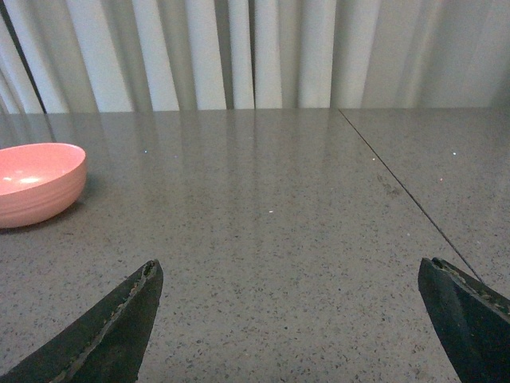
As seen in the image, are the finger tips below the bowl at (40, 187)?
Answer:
yes
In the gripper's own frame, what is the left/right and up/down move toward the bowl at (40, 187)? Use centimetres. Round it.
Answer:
21cm to the left, 7cm down
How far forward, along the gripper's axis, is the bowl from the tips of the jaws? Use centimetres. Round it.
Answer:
18cm
